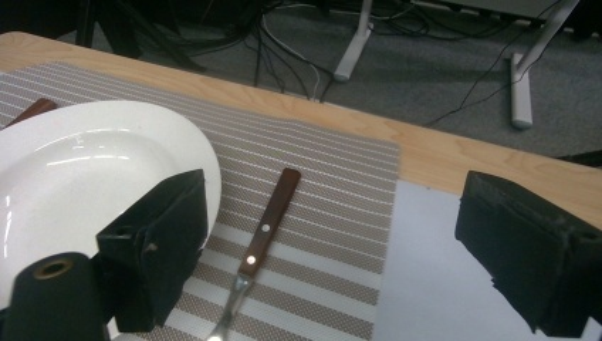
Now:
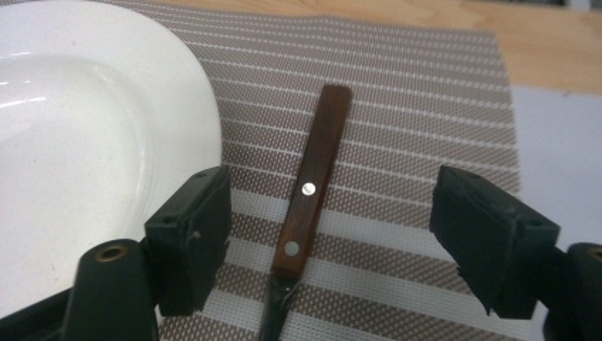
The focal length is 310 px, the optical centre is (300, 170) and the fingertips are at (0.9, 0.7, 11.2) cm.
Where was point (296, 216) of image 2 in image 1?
[256, 242]
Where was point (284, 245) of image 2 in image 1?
[247, 257]
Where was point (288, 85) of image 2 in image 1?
[264, 165]
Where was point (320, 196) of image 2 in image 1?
[272, 233]
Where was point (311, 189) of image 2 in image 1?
[267, 228]
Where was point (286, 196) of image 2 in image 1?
[252, 231]
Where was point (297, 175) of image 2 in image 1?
[261, 219]
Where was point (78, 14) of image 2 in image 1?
[143, 110]
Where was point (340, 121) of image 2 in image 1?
[291, 190]
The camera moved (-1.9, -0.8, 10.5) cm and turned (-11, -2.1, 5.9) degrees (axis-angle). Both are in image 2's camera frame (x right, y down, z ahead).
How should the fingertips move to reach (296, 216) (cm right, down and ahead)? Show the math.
In image 1: (256, 242)
Lens distortion: small
Corrected for the turn = (256, 242) rotated by (11, 2.1, -5.9) degrees = (273, 185)
Disparity in y = 185 - 216 = -31 px
Pixels from centre = 185 - 170 = 15 px
Depth = (focal length * move down - pixels from centre * move ahead) / disparity = (310 * (-0.8) - 15 * 10.5) / (-31) = (-248 - 157.5) / (-31) = -405.5 / (-31) = 13.1 cm
Right of the camera = (x - centre x) * depth / focal length = (296 - 300) * 13.1 / 310 = -0.2 cm
Down from the camera = (y - centre y) * depth / focal length = (216 - 170) * 13.1 / 310 = 1.9 cm
From the fingertips = (right, down, depth) - fingertips = (-0.2, 1.9, 13.1) - (0.9, 0.7, 11.2) = (-1.1, 1.2, 1.9) cm
Would the fingertips close on that exact spot? no
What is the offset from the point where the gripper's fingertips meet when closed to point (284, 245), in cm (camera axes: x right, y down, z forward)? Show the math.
In image 1: (247, 257)
Lens distortion: small
Corrected for the turn = (247, 257) rotated by (11, 2.1, -5.9) degrees = (266, 199)
Disparity in y = 199 - 245 = -46 px
Pixels from centre = 199 - 170 = 29 px
Depth = (focal length * move down - pixels from centre * move ahead) / disparity = (310 * (-0.8) - 29 * 10.5) / (-46) = (-248 - 304.5) / (-46) = -552.5 / (-46) = 12.0 cm
Right of the camera = (x - centre x) * depth / focal length = (284 - 300) * 12.0 / 310 = -0.6 cm
Down from the camera = (y - centre y) * depth / focal length = (245 - 170) * 12.0 / 310 = 2.9 cm
From the fingertips = (right, down, depth) - fingertips = (-0.6, 2.9, 12.0) - (0.9, 0.7, 11.2) = (-1.5, 2.2, 0.8) cm
Would the fingertips close on that exact spot? no
